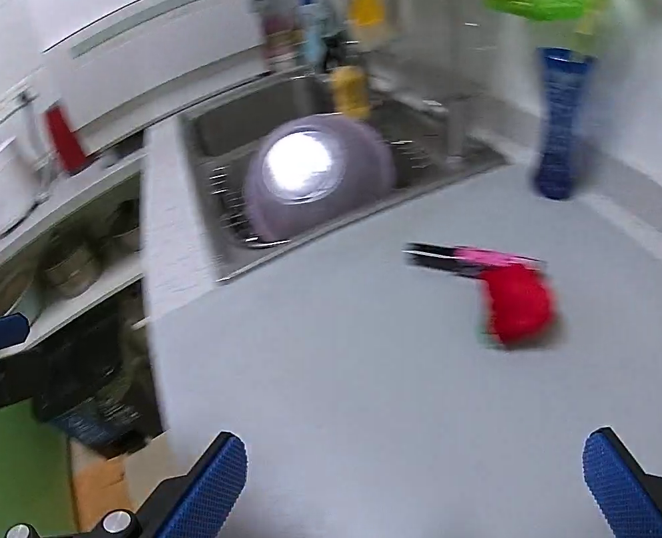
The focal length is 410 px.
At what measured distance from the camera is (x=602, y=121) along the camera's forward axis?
0.388 m

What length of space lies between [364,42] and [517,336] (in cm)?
42.4

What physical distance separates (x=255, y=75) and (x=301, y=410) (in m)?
1.012

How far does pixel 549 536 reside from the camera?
0.194 metres

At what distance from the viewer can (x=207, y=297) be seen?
1.431ft

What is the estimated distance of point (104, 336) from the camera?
116.7 centimetres

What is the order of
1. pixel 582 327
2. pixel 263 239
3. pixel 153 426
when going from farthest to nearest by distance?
1. pixel 153 426
2. pixel 263 239
3. pixel 582 327

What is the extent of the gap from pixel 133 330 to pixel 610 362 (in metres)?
1.445

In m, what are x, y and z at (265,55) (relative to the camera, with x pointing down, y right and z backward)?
(-0.595, -0.204, -1.027)

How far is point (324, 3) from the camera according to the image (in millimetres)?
767

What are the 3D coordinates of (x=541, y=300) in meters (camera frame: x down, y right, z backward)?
(0.021, 0.158, -0.280)

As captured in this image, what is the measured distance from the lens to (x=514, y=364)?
0.295 m

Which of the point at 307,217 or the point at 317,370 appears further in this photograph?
the point at 307,217

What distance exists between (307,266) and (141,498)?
120.6cm

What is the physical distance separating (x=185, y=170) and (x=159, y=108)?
441mm

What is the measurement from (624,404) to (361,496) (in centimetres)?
21.4

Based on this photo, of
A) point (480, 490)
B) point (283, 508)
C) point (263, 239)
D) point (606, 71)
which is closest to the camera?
point (480, 490)

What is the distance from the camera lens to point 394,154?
0.590 metres

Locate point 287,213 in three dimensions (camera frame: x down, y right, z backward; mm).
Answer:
(-70, -56, -513)

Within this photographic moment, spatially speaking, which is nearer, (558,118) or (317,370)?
(317,370)

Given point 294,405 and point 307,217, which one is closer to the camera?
point 294,405

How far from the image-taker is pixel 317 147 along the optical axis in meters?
0.512

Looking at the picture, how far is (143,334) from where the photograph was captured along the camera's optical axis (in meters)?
1.401
